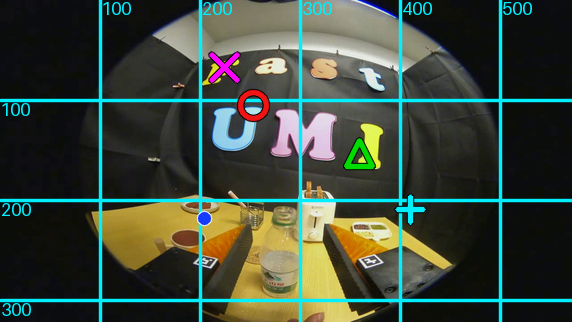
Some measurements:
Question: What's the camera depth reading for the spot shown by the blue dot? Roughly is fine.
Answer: approximately 492mm

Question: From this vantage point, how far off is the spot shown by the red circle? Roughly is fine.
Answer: approximately 794mm

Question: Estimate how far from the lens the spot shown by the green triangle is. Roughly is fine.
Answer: approximately 750mm

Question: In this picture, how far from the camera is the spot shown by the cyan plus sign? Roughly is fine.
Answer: approximately 675mm

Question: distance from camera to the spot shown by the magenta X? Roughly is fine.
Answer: approximately 841mm

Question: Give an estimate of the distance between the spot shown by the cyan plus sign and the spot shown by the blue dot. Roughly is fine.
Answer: approximately 1150mm

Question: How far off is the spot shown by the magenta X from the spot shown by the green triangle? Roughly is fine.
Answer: approximately 1261mm

